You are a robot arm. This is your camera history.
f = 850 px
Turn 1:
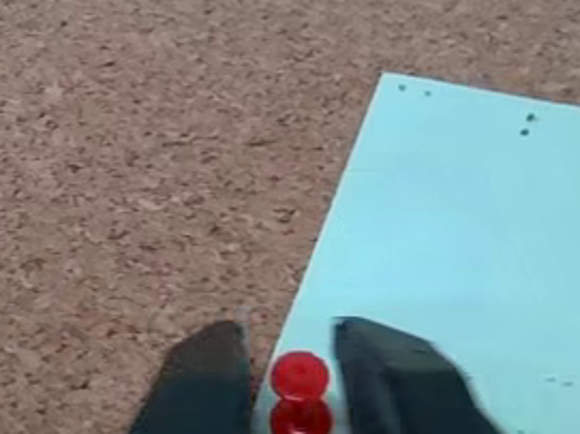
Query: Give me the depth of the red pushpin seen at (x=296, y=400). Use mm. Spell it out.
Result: Ninety-three millimetres
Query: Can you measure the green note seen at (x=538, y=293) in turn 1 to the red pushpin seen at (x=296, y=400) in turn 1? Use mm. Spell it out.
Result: Forty-three millimetres
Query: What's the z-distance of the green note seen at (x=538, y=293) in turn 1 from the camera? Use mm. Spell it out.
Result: One hundred eighteen millimetres
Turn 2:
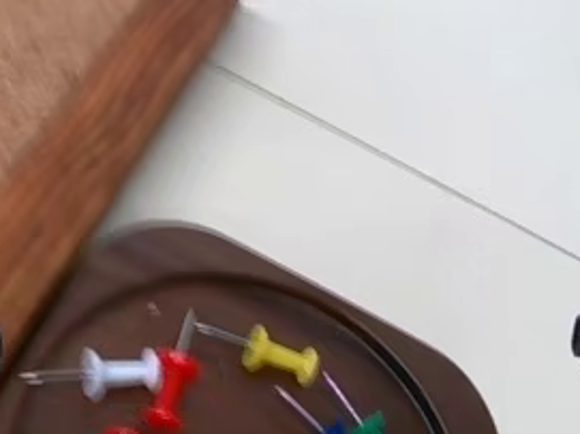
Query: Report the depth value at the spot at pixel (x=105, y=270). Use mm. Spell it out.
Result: One hundred fifty-five millimetres
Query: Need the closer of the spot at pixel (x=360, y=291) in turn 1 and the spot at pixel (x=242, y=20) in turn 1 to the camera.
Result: The spot at pixel (x=360, y=291) in turn 1
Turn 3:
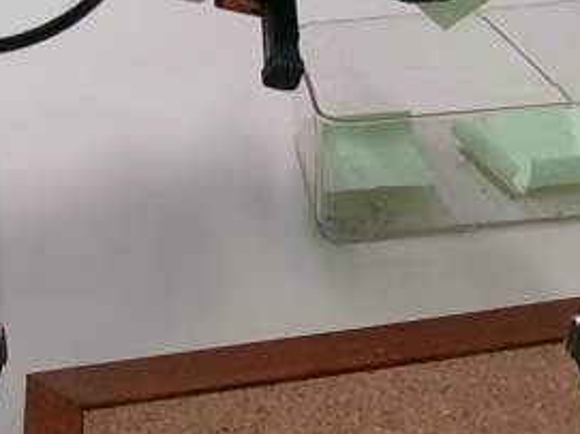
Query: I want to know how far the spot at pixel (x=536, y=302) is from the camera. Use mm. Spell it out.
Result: Three hundred six millimetres
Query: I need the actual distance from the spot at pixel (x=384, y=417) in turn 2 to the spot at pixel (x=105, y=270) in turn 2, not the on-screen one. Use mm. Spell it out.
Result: Sixty-three millimetres
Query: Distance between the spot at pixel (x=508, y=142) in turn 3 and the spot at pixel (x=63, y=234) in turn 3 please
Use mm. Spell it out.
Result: One hundred ninety millimetres
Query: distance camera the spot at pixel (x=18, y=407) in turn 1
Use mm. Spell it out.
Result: One hundred one millimetres
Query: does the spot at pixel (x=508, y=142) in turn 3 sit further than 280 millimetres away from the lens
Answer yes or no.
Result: Yes
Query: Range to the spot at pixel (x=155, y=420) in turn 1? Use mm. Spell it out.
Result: Seventy-six millimetres
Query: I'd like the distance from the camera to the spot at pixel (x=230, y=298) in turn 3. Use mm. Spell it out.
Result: Three hundred eighteen millimetres
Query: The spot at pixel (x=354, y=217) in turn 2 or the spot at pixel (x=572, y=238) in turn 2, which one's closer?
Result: The spot at pixel (x=354, y=217) in turn 2
